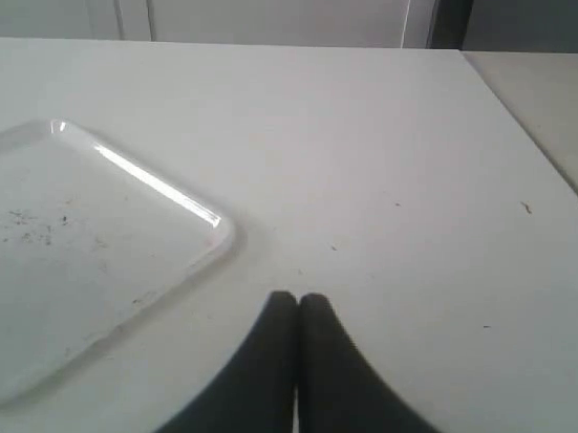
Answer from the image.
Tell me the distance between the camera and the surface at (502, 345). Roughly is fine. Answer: about 31 centimetres
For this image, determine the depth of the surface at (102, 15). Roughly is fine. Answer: about 109 centimetres
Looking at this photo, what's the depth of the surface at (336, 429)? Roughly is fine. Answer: about 7 centimetres
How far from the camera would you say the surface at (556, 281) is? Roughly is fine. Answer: about 35 centimetres
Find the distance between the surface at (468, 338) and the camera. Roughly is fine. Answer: about 31 centimetres
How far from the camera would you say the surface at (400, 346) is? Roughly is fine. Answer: about 31 centimetres
